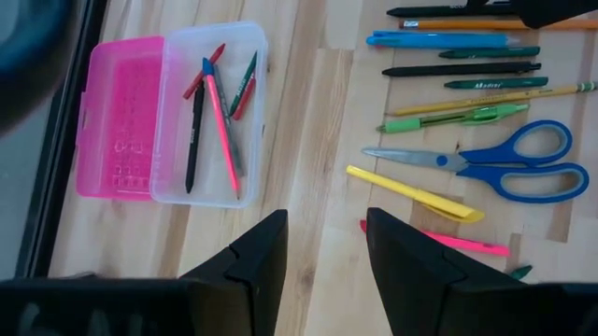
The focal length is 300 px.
(1) Who is nearer to the camera, the point at [277, 294] or the blue scissors at pixel [486, 163]?
Solution: The point at [277, 294]
(2) Tell me how far it is between the blue scissors at pixel [486, 163] and the point at [505, 21].
Solution: 5.7 inches
(3) In this picture, how far from the camera is the point at [505, 21]?
Solution: 11.7 inches
(4) What's the depth of the point at [62, 251] in this frame?
Solution: 17.5 inches
(5) Depth difference? the point at [131, 249] vs. the point at [557, 204].
Solution: 5.4 inches
(6) Estimate how far the point at [131, 249] lies from the point at [552, 257] in the physical scene.
Solution: 18.9 inches
(7) Is the point at [95, 257] less than 10 inches from the camera?
Solution: Nope
